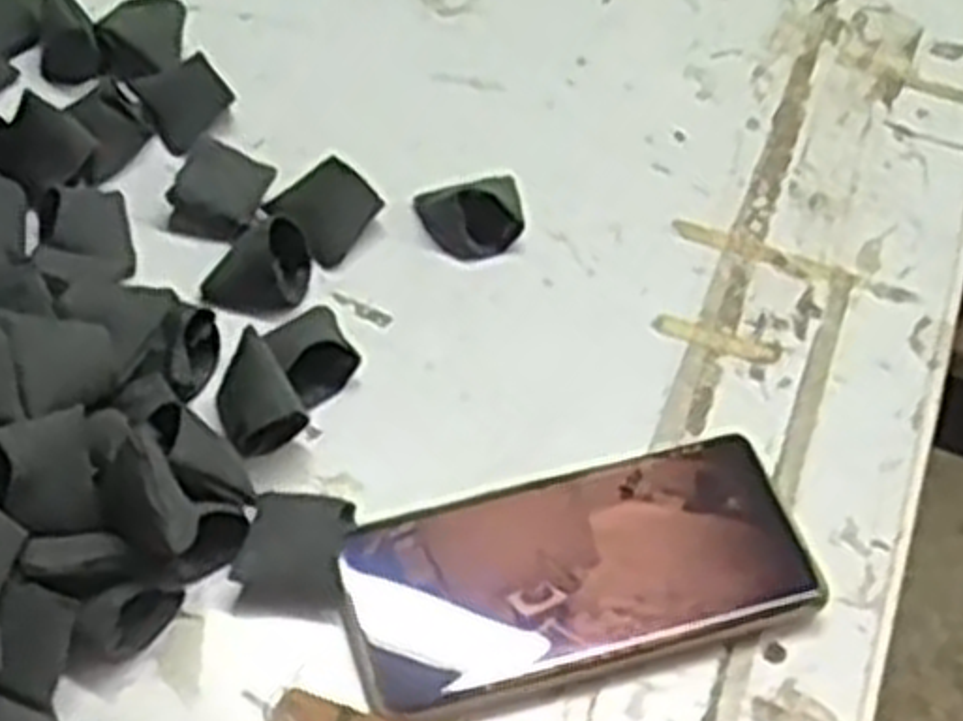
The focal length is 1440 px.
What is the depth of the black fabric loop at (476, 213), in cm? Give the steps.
Edges: (422, 227), (522, 203)
True size ≈ 4.2 cm
Apparent size = √((522 − 422)² + (227 − 203)²) = 103 px
Depth = focal length × true size ÷ apparent size = 1440 × 4.2 ÷ 103 = 58.7 cm
